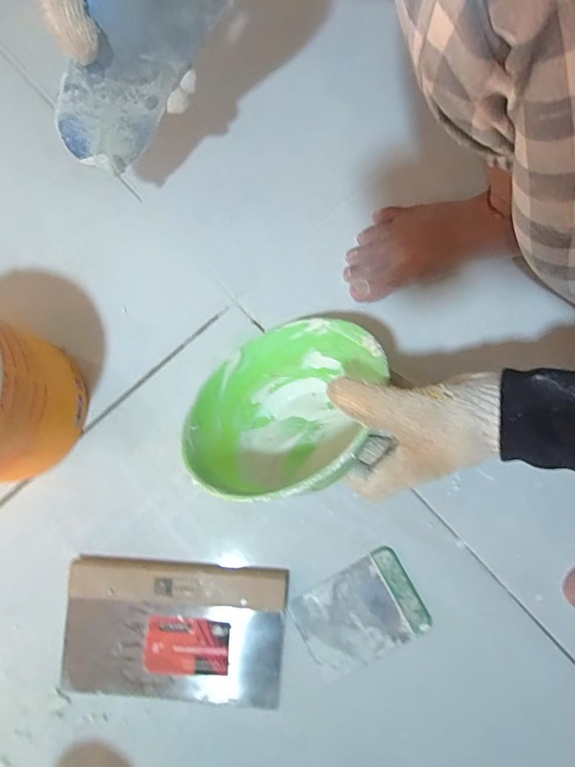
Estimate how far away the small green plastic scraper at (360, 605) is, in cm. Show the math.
Opposite edges: (305, 647), (414, 586)
Real size across the view ≈ 11.5 cm
Size in pixels = √((414 − 305)² + (647 − 586)²) = 125 px
Focal length ≈ 450 px
Distance = focal length × real size ÷ size in pixels = 450 × 11.5 ÷ 125 = 41.4 cm
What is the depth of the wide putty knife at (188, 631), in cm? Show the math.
Opposite edges: (65, 621), (284, 640)
Real size across the view ≈ 19.9 cm
Size in pixels = √((284 − 65)² + (640 − 621)²) = 220 px
Distance = focal length × real size ÷ size in pixels = 450 × 19.9 ÷ 220 = 40.7 cm
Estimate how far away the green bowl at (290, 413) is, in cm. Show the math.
Opposite edges: (181, 433), (371, 433)
Real size across the view ≈ 15.4 cm
Size in pixels = 371 − 181 = 190 px
Distance = focal length × real size ÷ size in pixels = 450 × 15.4 ÷ 190 = 36.5 cm
